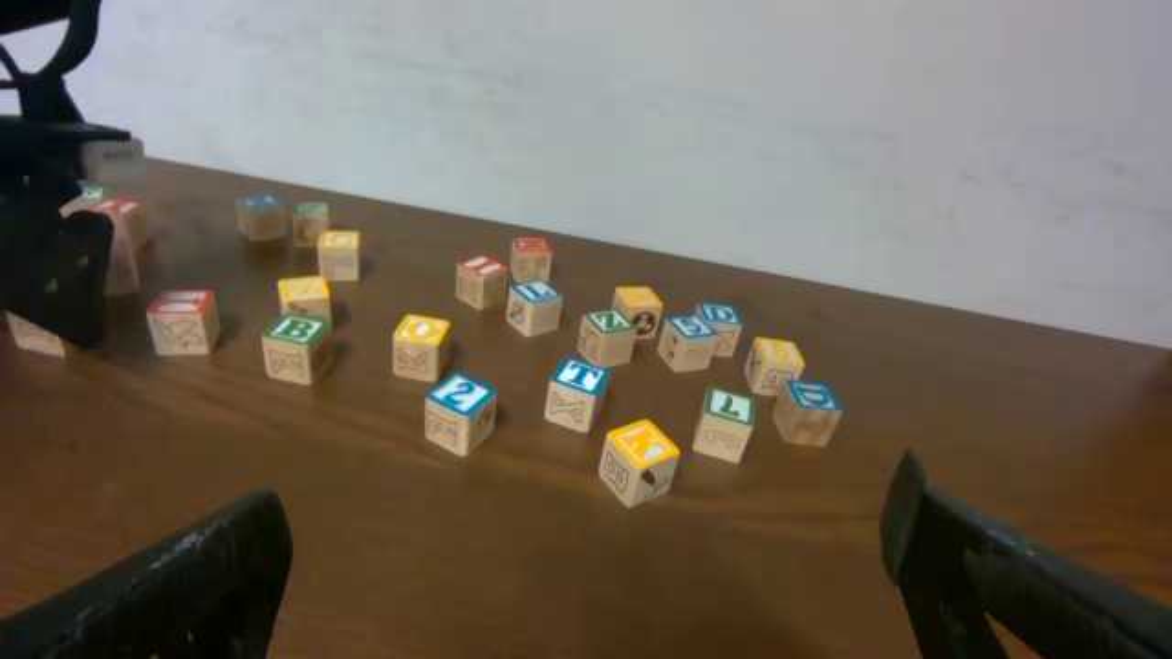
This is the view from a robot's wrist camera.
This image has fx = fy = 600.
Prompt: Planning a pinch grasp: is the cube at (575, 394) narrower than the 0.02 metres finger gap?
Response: nope

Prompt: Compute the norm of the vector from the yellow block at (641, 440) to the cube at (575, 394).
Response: 0.053 metres

